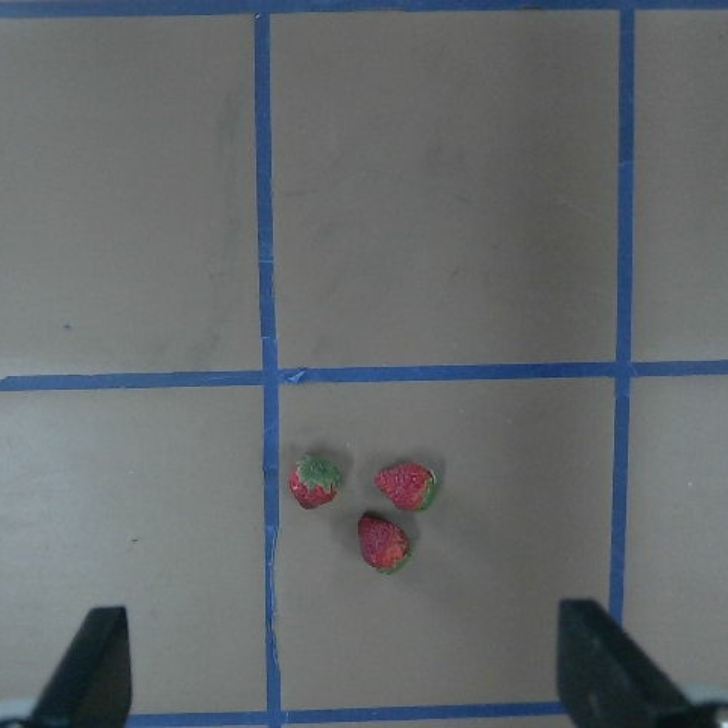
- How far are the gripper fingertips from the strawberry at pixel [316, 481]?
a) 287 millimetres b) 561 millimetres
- a) 287 millimetres
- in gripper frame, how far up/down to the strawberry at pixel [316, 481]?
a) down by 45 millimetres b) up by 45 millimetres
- a) down by 45 millimetres
